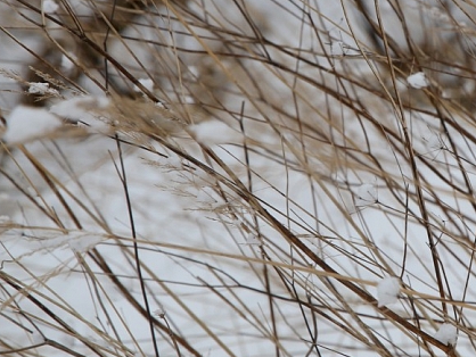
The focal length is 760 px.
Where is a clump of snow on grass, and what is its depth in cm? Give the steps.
Pixel: (29, 125)
Opposite edges: (5, 131), (59, 118)
Size in the image = sqrt((59 - 5)^2 + (131 - 118)^2) = 56 px
Physical size ≈ 4.0 cm
Distance from the camera = focal length * physical size / size in the image = 760 * 4.0 / 56 = 54.3 cm
